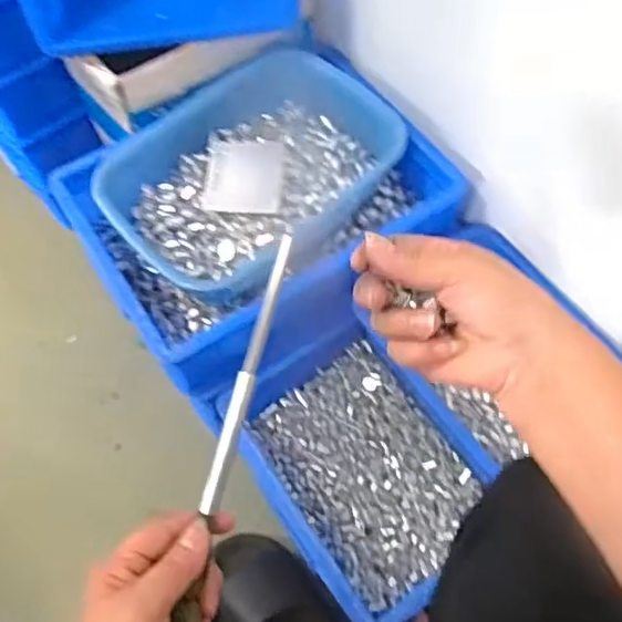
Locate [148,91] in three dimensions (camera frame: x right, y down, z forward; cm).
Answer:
(-19.5, -26.4, 79.5)

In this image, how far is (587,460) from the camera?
34.5cm

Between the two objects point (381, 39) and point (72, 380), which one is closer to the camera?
point (381, 39)

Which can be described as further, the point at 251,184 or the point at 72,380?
the point at 72,380

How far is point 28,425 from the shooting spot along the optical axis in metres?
1.017

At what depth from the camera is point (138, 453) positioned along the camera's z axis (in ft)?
3.255

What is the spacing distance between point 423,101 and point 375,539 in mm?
519

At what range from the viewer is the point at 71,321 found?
41.18 inches

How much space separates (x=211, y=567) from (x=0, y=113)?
0.770 metres

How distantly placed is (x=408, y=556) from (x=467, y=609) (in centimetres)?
29.7

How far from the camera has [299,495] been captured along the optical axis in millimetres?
795

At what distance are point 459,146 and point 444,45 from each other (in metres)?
0.116

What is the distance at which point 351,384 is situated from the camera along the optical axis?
844 mm

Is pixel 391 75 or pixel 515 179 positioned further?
pixel 391 75

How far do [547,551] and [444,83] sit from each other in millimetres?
526

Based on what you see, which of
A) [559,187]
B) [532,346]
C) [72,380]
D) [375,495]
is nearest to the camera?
[532,346]

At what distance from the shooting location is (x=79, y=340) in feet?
3.391

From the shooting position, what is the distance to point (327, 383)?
2.769ft

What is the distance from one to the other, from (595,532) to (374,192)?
0.575 m

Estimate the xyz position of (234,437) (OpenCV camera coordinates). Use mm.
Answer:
(-47, 78, 407)

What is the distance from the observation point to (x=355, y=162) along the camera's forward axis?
846 millimetres

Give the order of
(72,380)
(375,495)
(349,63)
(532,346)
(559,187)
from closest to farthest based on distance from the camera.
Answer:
(532,346) → (559,187) → (375,495) → (349,63) → (72,380)

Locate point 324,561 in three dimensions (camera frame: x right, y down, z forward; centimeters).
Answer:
(1.4, 26.1, 68.9)
